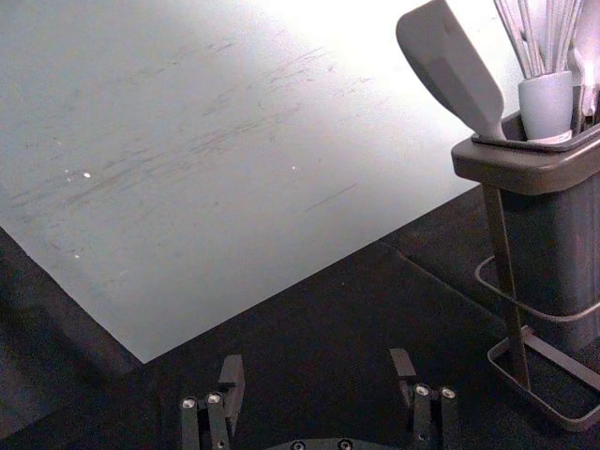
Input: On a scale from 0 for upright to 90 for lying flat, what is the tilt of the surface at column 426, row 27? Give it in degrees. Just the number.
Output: 15
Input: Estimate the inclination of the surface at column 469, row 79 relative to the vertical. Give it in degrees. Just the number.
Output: 3
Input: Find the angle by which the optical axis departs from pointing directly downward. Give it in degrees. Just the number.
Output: 59
